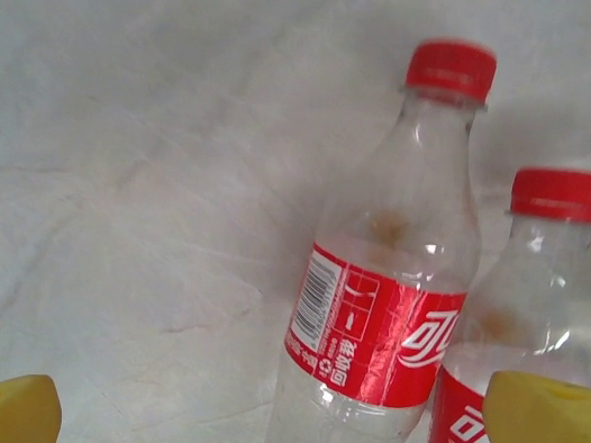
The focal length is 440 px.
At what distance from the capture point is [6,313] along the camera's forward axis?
0.758 feet

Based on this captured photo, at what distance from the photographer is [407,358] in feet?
0.501

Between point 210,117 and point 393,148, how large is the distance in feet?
0.281

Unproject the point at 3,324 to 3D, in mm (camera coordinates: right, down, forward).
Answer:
(-162, 57, 232)

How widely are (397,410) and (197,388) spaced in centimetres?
11.4

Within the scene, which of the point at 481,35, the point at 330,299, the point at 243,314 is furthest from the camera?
the point at 243,314

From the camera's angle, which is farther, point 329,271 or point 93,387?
point 93,387

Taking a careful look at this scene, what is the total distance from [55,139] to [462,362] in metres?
0.213

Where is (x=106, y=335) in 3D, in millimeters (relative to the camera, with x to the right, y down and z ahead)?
(-101, 61, 228)

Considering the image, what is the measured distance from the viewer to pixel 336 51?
19.8 centimetres

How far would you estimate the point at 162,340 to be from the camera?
0.739 feet

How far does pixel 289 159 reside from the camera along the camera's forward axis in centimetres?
20.6

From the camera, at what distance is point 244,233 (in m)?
0.213

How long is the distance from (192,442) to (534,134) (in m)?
0.226

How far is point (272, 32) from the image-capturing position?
0.199 metres

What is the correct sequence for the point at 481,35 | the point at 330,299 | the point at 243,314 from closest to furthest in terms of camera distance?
the point at 330,299 → the point at 481,35 → the point at 243,314

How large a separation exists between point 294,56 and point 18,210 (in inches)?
6.37

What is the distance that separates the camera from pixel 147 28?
20.3cm

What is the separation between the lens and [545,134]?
0.643ft

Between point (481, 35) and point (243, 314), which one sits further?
point (243, 314)

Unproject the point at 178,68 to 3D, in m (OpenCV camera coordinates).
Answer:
(-0.055, -0.072, 0.204)

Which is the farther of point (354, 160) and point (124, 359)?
point (124, 359)

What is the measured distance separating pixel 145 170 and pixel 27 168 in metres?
0.064
